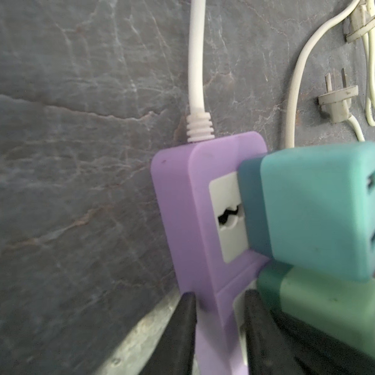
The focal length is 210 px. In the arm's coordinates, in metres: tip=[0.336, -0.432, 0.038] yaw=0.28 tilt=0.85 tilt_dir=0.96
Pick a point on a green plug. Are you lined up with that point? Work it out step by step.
Green plug: at (327, 312)
Spot straight below the gripper: (213, 306)
Offset right in the picture ~ 0.017 m
Offset up in the picture ~ 0.008 m (measured in the arm's xy plane; from this camera angle, the point appears below the landing spot)
Picture right, in the arm's axes = (cos(yaw), sin(yaw)) = (cos(0.28), sin(0.28)) = (0.961, 0.276)
Picture up, in the arm's axes = (-sin(yaw), cos(yaw)) = (-0.276, 0.961)
Move = offset right * picture right + offset up * picture up = 0.017 * (0.961, 0.276) + 0.008 * (-0.276, 0.961) = (0.014, 0.012) m
Target = tip + move = (0.336, -0.432) + (0.014, 0.012) = (0.350, -0.420) m
Length of the move = sqrt(0.014**2 + 0.012**2) = 0.018 m
Lined up (within 0.02 m)? 0.018 < 0.02, so yes
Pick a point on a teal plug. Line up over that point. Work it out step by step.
Teal plug: at (317, 211)
Spot straight below the gripper: (213, 306)
Offset right in the picture ~ 0.007 m
Offset up in the picture ~ 0.042 m
Picture right, in the arm's axes = (cos(yaw), sin(yaw)) = (cos(0.28), sin(0.28)) = (0.961, 0.276)
Picture up, in the arm's axes = (-sin(yaw), cos(yaw)) = (-0.276, 0.961)
Move = offset right * picture right + offset up * picture up = 0.007 * (0.961, 0.276) + 0.042 * (-0.276, 0.961) = (-0.005, 0.042) m
Target = tip + move = (0.336, -0.432) + (-0.005, 0.042) = (0.331, -0.390) m
Length of the move = sqrt((-0.005)**2 + 0.042**2) = 0.042 m
Already lined up (within 0.02 m)? 0.042 >= 0.02, so no
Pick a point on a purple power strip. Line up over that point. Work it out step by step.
Purple power strip: at (187, 201)
Spot straight below the gripper: (213, 306)
Offset right in the picture ~ -0.017 m
Offset up in the picture ~ 0.045 m
Picture right, in the arm's axes = (cos(yaw), sin(yaw)) = (cos(0.28), sin(0.28)) = (0.961, 0.276)
Picture up, in the arm's axes = (-sin(yaw), cos(yaw)) = (-0.276, 0.961)
Move = offset right * picture right + offset up * picture up = -0.017 * (0.961, 0.276) + 0.045 * (-0.276, 0.961) = (-0.029, 0.039) m
Target = tip + move = (0.336, -0.432) + (-0.029, 0.039) = (0.307, -0.393) m
Length of the move = sqrt((-0.029)**2 + 0.039**2) = 0.049 m
Already lined up (within 0.02 m)? 0.049 >= 0.02, so no
